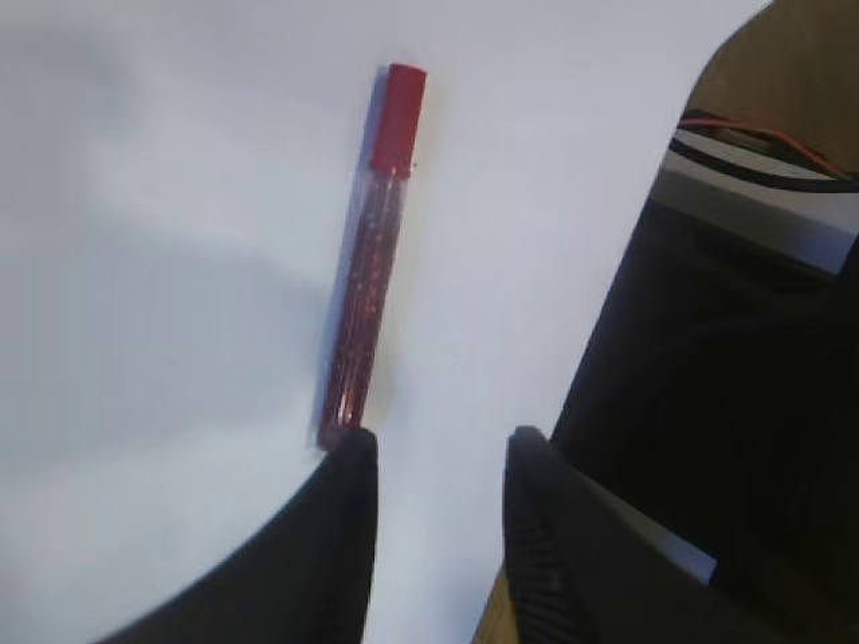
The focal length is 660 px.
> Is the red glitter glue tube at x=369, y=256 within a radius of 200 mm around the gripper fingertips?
Yep.
